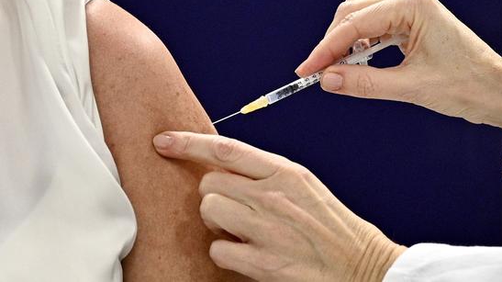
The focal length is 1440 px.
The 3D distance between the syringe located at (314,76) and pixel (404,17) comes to 2.7 inches.
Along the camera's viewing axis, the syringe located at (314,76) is 35.9 inches out.
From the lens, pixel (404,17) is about 35.8 inches away.
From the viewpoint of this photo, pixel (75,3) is 33.4 inches away.
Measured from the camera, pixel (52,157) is 31.9 inches away.
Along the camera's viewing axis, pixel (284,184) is 33.8 inches out.
